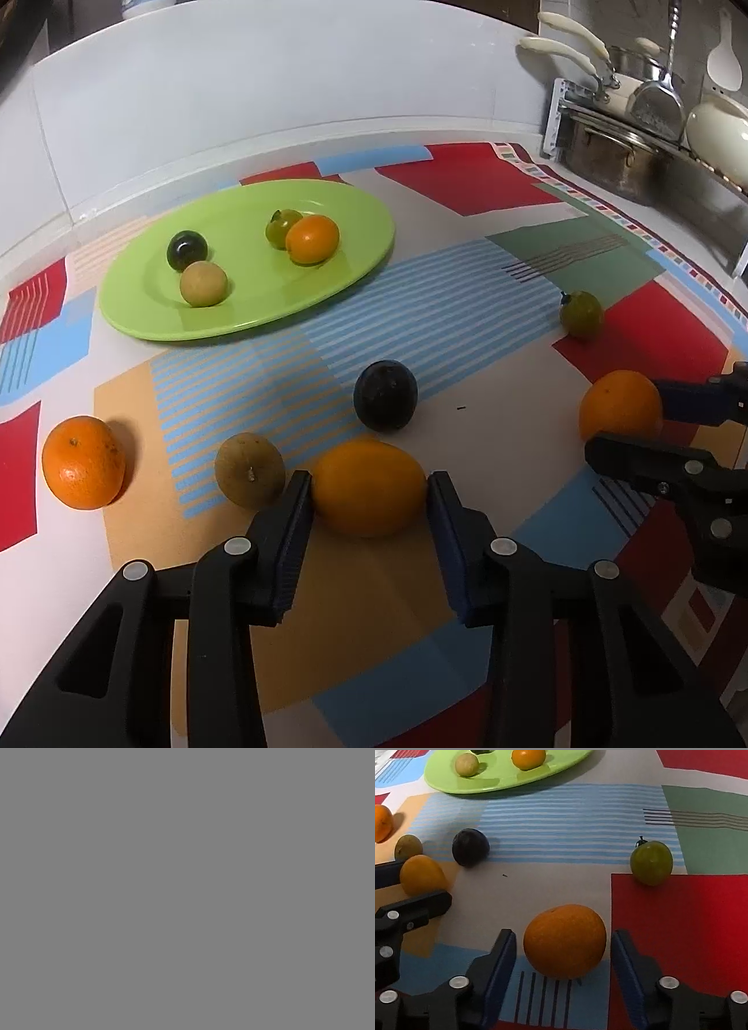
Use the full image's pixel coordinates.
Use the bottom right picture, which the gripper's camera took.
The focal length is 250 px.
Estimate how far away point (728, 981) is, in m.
0.111
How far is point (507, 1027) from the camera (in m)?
0.109
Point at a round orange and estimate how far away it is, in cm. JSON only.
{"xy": [565, 939], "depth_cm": 10.2}
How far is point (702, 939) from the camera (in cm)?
13.0
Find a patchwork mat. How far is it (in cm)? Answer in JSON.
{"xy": [714, 921], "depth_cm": 13.5}
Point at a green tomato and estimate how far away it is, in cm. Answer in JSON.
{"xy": [652, 861], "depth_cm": 14.2}
